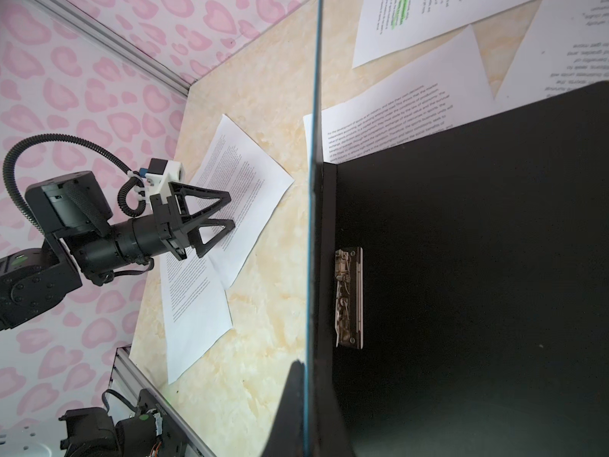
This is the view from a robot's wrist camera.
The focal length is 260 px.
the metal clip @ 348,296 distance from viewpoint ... 10.8 inches.
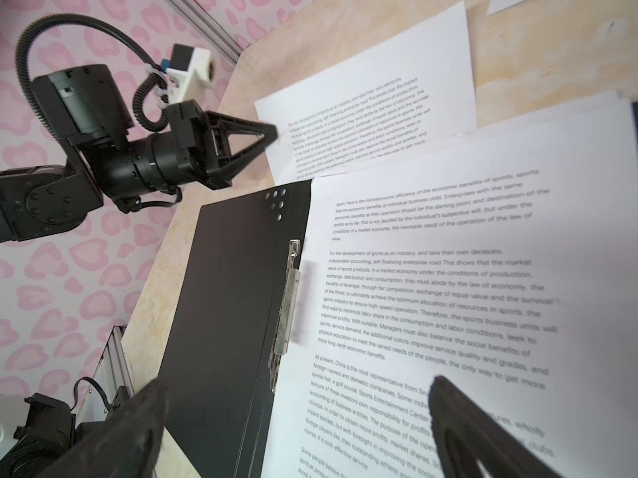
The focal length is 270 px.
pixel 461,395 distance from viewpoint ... 3.4 inches.
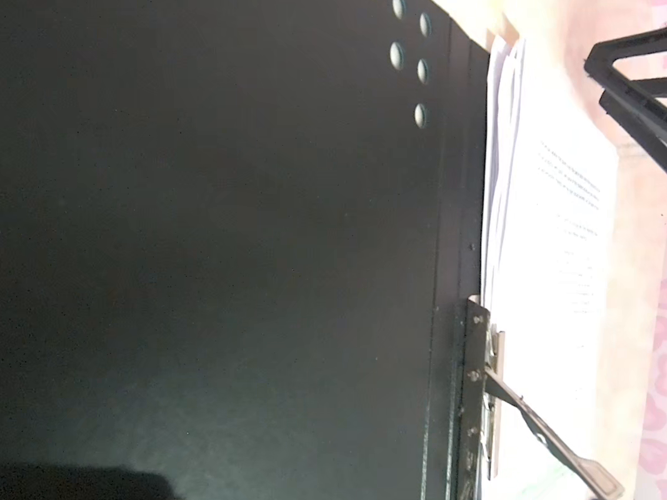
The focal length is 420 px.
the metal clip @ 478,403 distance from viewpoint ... 7.1 inches.
